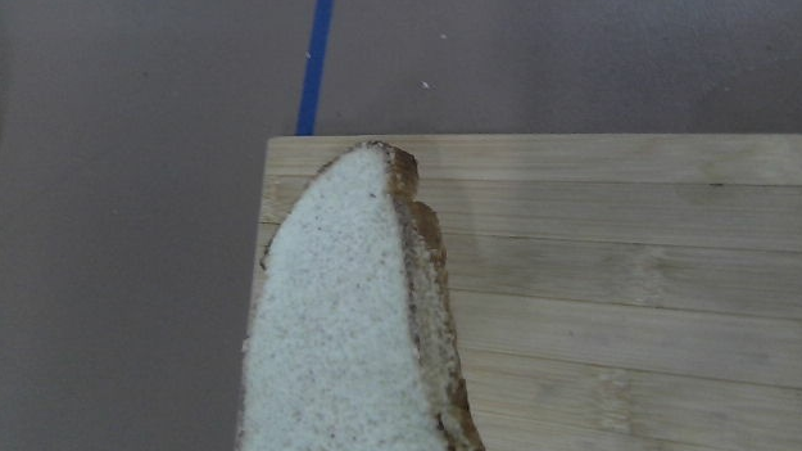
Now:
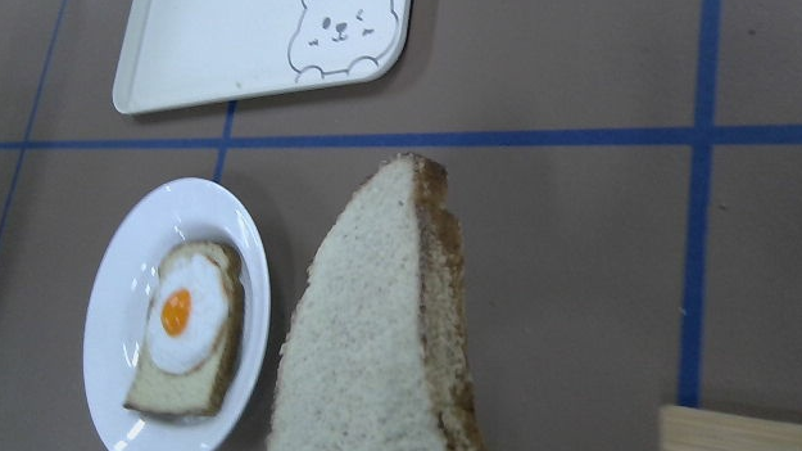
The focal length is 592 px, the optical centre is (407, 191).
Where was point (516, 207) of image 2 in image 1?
out of view
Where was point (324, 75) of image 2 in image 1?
out of view
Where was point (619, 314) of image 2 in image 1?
[261, 69]
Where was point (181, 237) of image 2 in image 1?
out of view
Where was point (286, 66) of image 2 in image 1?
out of view
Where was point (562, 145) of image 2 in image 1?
out of view
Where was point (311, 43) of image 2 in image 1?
out of view
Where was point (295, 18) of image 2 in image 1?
out of view
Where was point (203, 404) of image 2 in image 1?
out of view
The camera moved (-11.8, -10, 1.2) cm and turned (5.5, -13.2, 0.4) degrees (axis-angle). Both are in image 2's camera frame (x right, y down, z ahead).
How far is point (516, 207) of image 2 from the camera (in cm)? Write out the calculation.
In image 1: out of view, so can't triangulate
Depth by eye ≈ 37.0 cm
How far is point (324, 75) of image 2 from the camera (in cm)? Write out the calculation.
In image 1: out of view, so can't triangulate
Depth by eye ≈ 49.2 cm
